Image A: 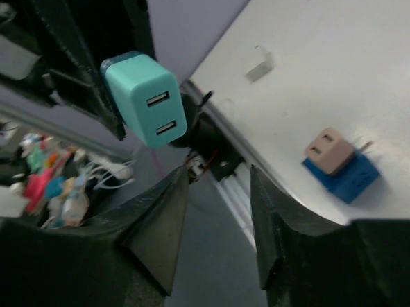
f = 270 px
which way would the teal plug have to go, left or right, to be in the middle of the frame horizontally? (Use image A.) Right.
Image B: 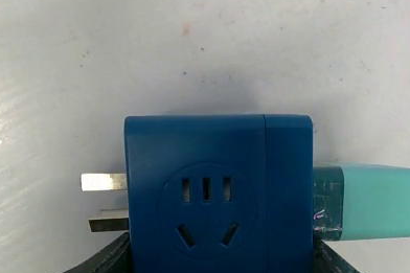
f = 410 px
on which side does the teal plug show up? Right.
